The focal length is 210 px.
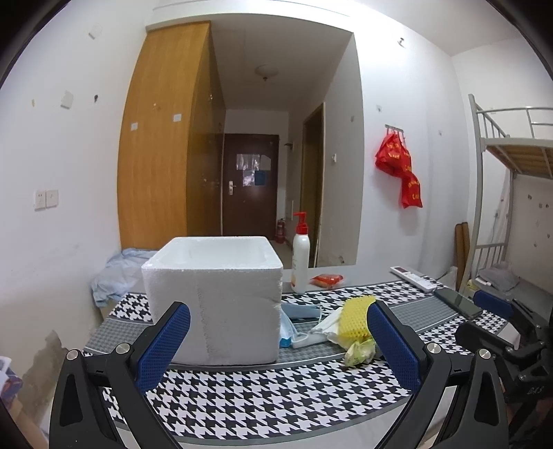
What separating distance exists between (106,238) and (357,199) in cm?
188.4

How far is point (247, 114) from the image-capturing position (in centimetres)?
353.0

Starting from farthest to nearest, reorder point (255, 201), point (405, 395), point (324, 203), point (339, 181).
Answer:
point (255, 201) → point (324, 203) → point (339, 181) → point (405, 395)

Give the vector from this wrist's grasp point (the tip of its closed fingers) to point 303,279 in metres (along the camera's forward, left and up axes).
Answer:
(0.381, -0.062, -0.061)

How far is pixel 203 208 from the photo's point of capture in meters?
2.036

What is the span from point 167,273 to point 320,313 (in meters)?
0.303

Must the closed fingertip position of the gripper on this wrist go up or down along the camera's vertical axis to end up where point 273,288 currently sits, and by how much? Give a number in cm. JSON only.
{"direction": "down", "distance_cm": 2.5}

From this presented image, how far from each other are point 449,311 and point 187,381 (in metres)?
0.582

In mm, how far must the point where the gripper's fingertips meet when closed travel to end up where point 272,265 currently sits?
129

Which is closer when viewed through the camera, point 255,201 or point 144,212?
point 144,212

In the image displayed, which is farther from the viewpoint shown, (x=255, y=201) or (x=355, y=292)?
(x=255, y=201)

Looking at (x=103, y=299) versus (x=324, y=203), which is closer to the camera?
(x=103, y=299)

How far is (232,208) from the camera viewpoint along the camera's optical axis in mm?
3890

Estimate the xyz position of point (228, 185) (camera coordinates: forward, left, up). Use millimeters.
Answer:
(3781, 918, 1010)

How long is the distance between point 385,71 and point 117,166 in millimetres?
2340

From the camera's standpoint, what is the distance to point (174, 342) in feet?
0.286

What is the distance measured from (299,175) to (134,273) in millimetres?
2586

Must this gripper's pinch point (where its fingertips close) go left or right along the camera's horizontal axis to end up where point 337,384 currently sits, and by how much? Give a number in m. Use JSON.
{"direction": "right", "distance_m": 0.084}

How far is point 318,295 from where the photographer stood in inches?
20.16

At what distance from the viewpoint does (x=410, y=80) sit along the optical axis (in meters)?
1.291

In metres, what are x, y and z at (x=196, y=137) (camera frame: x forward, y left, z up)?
(1.498, 0.665, 0.835)

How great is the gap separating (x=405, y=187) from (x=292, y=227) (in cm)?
218.0

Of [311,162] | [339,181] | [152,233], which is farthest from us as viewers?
[311,162]

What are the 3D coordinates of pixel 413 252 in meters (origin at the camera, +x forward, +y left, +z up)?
(1.674, -1.243, -0.111)

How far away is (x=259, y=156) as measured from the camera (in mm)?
3757

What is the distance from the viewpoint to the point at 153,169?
4.165 ft

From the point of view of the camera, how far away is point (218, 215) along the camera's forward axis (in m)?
3.551
